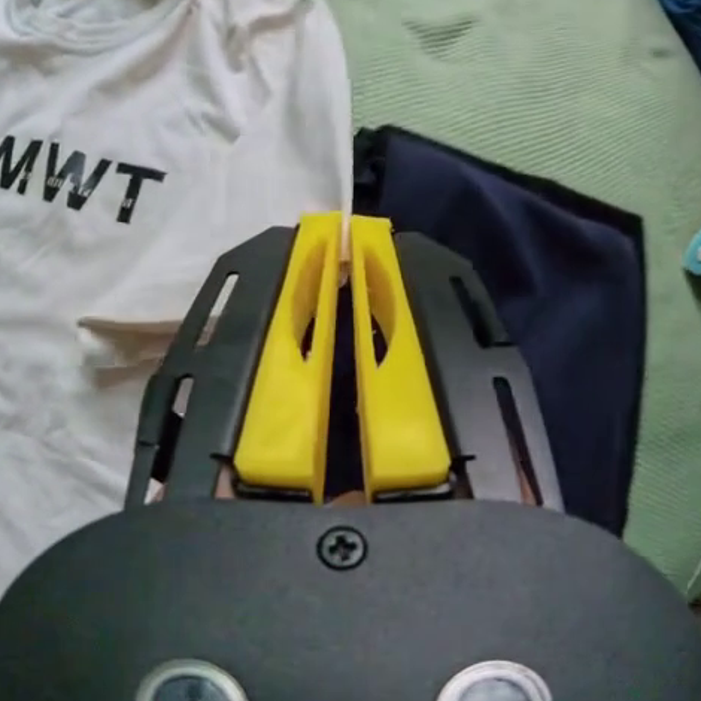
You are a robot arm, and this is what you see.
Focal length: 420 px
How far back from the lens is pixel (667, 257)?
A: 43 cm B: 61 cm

A: 43 cm

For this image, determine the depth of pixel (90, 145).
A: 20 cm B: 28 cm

B: 28 cm

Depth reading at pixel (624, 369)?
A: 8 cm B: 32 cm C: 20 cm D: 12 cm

B: 32 cm

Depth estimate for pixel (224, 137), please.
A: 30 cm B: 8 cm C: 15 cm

A: 30 cm

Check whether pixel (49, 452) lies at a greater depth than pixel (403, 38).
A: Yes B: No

B: No

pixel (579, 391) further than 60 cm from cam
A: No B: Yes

A: No

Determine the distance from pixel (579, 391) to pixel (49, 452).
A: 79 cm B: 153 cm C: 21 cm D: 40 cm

D: 40 cm

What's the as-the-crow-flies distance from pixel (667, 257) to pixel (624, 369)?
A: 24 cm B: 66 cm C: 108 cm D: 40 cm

A: 24 cm

